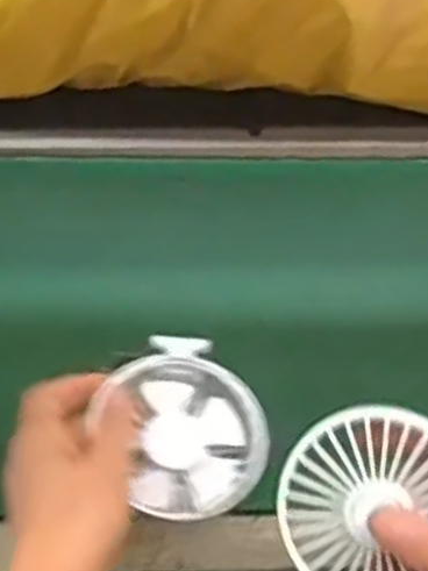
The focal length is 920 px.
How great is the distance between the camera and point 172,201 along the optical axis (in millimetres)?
778

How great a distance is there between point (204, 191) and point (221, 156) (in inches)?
2.07

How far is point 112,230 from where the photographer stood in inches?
29.65

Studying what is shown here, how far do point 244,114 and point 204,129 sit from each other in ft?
0.175

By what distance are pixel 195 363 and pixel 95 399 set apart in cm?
5.8

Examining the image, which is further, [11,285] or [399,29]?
[399,29]

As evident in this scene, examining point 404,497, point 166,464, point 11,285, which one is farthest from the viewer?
point 11,285

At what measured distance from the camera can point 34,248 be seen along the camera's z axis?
0.730m

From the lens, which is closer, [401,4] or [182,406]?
[182,406]

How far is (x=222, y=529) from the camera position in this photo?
0.519 m

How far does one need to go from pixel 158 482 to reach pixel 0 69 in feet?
1.585

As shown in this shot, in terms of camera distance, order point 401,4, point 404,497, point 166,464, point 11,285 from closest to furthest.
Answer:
point 404,497 → point 166,464 → point 11,285 → point 401,4

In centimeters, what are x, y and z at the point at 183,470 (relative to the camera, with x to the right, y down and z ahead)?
(-1.6, 9.7, 48.2)

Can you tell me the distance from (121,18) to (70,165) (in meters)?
0.138

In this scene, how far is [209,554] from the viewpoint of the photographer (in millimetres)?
511

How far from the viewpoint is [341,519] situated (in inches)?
15.99

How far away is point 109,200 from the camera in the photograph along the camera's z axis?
77.4 cm

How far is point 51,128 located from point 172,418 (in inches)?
17.93

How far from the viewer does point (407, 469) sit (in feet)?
1.307

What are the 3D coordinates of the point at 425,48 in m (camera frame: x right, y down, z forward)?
(0.188, -0.212, 0.812)

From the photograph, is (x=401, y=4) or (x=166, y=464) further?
(x=401, y=4)

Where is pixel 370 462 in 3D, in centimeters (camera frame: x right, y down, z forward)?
(6.8, 7.7, 40.3)

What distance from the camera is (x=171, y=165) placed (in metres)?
0.803
